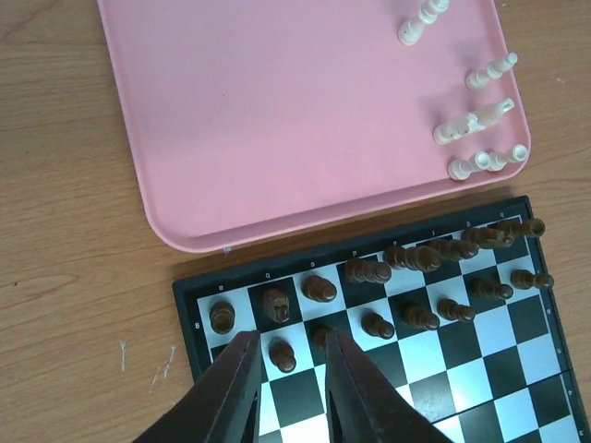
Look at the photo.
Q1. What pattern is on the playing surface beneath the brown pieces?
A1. It has a checkered pattern of alternating light and dark squares.

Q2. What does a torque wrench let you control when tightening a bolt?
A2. It lets you control how much turning force is applied to the bolt.

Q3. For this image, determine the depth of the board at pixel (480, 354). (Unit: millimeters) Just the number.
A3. 268

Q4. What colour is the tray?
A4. The tray is pink.

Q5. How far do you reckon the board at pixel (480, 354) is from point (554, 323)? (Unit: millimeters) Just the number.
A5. 72

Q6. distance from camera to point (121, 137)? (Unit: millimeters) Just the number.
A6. 247

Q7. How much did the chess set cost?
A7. Can't tell from the photo

